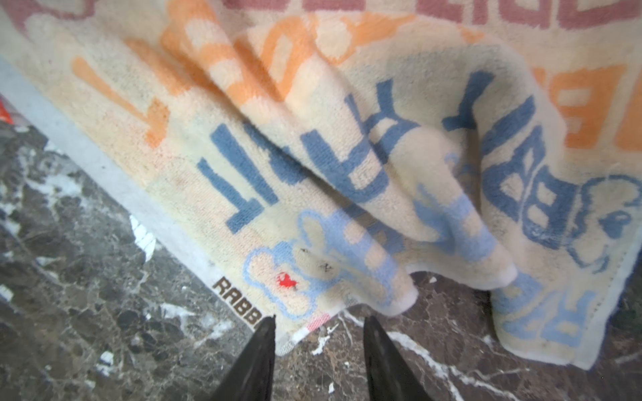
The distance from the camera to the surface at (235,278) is 13.8 cm.
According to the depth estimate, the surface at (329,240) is 11.5 cm from the camera.
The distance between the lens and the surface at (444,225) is 10.7 cm.
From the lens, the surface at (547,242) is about 14.0 cm away.
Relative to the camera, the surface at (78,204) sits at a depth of 12.4 cm.
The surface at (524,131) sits 10.8 cm from the camera.
